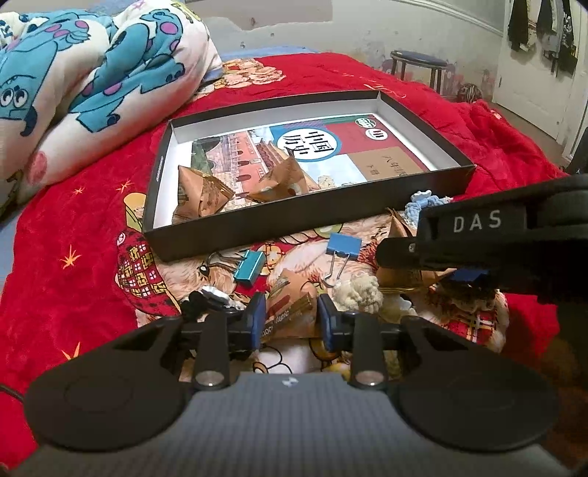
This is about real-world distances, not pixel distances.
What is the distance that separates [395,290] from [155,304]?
177 mm

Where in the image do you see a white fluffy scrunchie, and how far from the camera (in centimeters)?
(356, 289), 15.9 centimeters

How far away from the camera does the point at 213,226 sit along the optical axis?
0.681 feet

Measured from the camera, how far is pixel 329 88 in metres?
0.479

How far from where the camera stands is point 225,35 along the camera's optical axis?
0.968 meters

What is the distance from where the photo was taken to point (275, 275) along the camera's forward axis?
21.0 cm

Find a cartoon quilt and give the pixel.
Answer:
(92,84)

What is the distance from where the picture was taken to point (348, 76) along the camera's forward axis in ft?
1.767

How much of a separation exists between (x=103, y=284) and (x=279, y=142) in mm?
256

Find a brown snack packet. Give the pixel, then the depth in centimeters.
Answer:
[290,304], 14.2 centimeters

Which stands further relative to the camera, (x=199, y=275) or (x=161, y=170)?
(x=161, y=170)

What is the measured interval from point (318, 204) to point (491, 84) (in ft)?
10.008

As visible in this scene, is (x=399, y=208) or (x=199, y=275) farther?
(x=399, y=208)

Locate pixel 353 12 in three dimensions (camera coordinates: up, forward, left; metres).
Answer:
(1.191, 1.091, -0.340)

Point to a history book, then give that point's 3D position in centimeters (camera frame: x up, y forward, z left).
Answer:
(330, 146), at (10.6, 32.1, -4.9)

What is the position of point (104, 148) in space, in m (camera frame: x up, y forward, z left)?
(0.138, 0.356, 0.304)

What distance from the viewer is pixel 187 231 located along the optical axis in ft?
0.668

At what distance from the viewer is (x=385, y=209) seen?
0.791 feet

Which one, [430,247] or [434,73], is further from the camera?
[434,73]

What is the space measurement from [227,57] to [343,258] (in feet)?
3.099

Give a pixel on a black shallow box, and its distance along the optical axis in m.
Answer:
(290, 214), 0.217 m

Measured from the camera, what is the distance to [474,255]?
86 millimetres
